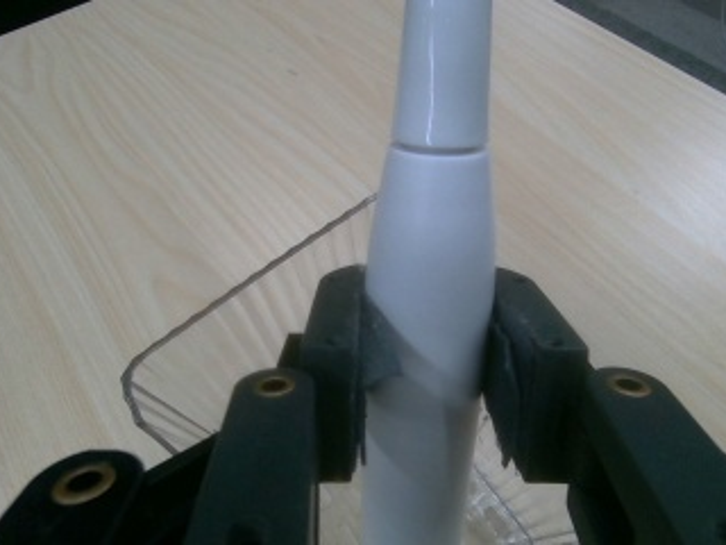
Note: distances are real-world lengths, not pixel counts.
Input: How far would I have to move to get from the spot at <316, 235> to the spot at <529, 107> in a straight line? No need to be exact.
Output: 16cm
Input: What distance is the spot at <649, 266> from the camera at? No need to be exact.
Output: 25cm
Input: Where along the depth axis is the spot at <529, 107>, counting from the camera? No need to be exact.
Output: 32cm
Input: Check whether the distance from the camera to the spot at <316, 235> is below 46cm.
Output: yes
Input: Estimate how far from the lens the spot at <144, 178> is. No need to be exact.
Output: 30cm
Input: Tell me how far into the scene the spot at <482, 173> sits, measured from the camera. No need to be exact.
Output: 8cm
